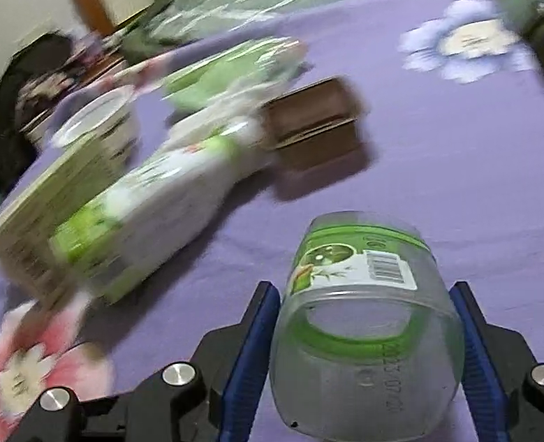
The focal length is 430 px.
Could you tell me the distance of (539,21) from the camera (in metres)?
0.692

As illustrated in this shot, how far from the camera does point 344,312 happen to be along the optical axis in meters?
0.094

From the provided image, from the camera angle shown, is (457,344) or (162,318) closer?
(457,344)

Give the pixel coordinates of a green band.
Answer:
(365, 325)

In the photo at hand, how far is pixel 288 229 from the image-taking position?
251 mm

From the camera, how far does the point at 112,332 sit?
0.251 meters

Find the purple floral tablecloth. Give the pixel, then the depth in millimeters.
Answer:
(471, 164), 225 millimeters

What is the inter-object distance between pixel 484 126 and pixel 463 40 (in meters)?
0.127

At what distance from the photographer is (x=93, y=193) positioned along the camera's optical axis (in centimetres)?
30.1

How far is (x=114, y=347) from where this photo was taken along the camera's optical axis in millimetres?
242

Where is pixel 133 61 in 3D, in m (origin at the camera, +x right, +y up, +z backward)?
(-0.681, 0.720, -1.853)

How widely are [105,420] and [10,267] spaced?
247 mm

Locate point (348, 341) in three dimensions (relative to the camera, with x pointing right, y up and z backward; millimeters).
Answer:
(17, -28, -94)

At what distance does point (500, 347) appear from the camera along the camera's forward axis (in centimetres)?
8.0

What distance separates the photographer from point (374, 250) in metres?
0.109

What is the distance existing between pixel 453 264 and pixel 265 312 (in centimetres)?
11.7

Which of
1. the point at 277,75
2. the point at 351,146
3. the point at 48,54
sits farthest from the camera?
the point at 48,54

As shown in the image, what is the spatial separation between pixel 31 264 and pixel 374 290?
27.2 centimetres

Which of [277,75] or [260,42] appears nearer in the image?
[277,75]
